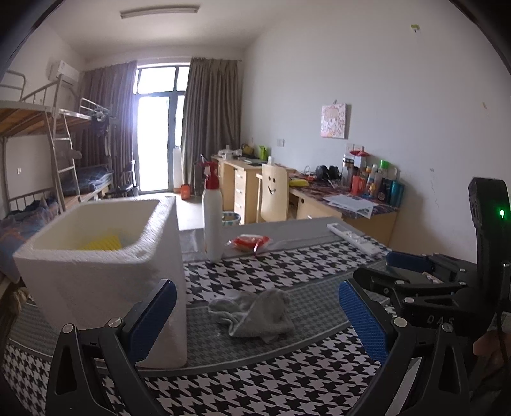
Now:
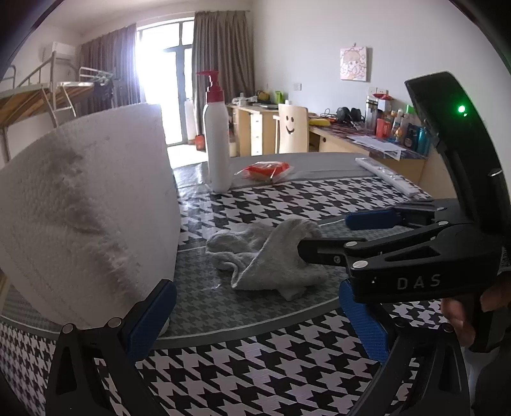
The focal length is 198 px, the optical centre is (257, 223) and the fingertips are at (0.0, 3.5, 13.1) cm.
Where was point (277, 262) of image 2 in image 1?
[259, 319]
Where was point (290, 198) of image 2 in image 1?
[269, 267]
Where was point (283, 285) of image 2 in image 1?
[263, 333]
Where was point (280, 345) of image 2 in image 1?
[263, 371]
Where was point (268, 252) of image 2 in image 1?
[253, 313]
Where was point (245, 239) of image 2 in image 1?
[236, 302]
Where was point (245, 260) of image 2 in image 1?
[238, 317]
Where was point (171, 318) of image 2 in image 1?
[187, 355]
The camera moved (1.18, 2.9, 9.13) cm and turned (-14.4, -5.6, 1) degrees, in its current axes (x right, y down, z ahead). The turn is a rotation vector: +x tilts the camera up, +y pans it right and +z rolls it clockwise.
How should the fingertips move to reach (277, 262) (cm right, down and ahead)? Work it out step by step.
Match in image 1: (259, 319)
Lens distortion: small
Corrected for the turn = (259, 319) rotated by (14.4, 5.6, -1) degrees = (279, 263)
Disparity in x = 279 - 277 = 2 px, too small to triangulate
Depth ≈ 17.0 cm
Right of the camera ≈ 1.7 cm
Down from the camera ≈ 3.5 cm
From the fingertips = (right, down, depth) - fingertips = (1.7, 3.5, 17.0) - (0.0, 3.5, 13.1) = (1.7, 0.0, 3.9) cm
Would the fingertips close on that exact spot? no
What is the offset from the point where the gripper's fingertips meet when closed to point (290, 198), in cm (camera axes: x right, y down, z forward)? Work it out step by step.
Match in image 1: (269, 267)
Lens distortion: too large to triangulate
Depth ≈ 30.9 cm
Right of the camera = (x - centre x) * depth / focal length = (290 - 257) * 30.9 / 198 = 5.1 cm
Down from the camera = (y - centre y) * depth / focal length = (198 - 223) * 30.9 / 198 = -3.9 cm
From the fingertips = (right, down, depth) - fingertips = (5.1, -3.9, 30.9) - (0.0, 3.5, 13.1) = (5.1, -7.4, 17.8) cm
Would the fingertips close on that exact spot? no
